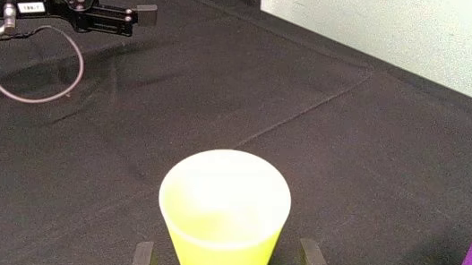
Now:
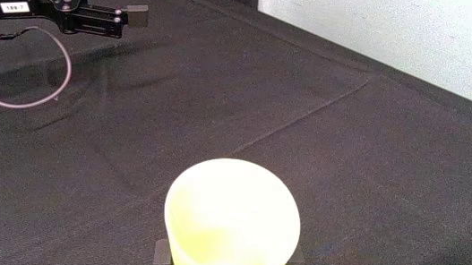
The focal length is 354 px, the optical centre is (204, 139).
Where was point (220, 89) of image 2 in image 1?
[225, 85]
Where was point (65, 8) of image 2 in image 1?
[79, 8]
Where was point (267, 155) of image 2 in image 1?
[270, 147]
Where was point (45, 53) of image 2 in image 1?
[58, 51]
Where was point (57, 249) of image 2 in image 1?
[74, 233]
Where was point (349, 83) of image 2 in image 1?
[350, 79]
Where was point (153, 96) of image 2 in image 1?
[161, 92]
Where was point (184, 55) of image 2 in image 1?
[190, 54]
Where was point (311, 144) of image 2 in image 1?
[312, 137]
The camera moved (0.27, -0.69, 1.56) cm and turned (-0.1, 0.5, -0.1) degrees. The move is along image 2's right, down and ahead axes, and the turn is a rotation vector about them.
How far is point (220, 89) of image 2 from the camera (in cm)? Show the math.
Same point in image 1: (225, 85)
Lens distortion: small
With the camera's turn undone = (225, 85) rotated by (0.1, -0.5, 0.1) degrees = (222, 84)
Shift in y = 84 - 89 = -5 px, too small to triangulate
Depth ≈ 39.5 cm
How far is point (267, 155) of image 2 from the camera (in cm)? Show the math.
Same point in image 1: (270, 147)
Lens distortion: small
With the camera's turn undone = (270, 147) rotated by (0.1, -0.5, 0.1) degrees = (267, 146)
Shift in y = 146 - 155 = -9 px, too small to triangulate
Depth ≈ 30.9 cm
